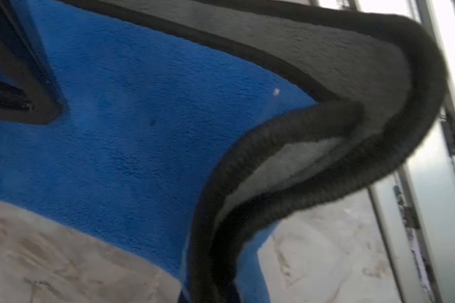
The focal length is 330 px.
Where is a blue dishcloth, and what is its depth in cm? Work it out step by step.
Location: (162, 98)
Edge pixels: (79, 230), (164, 32)
Span in the image = sqrt((164 - 79)**2 + (230 - 32)**2) = 215 px
True span ~ 13.2 cm
Distance = focal length * true span / span in the image = 330 * 13.2 / 215 = 20.3 cm
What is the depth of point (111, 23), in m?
0.189
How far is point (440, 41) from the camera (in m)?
0.164
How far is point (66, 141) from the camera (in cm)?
20.8
